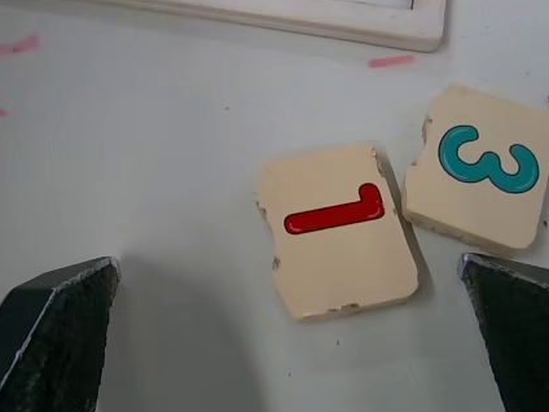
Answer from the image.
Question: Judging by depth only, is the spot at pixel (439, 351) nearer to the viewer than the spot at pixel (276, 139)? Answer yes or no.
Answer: yes

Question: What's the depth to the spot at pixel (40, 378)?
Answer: ~6.3 cm

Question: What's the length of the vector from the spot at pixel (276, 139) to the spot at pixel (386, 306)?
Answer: ~4.7 cm

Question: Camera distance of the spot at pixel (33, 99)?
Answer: ~12.6 cm

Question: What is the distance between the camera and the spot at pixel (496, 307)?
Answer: ~9.2 cm

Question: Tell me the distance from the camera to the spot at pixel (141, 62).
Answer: ~13.2 cm

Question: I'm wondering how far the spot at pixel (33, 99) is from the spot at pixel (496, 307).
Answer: ~11.4 cm

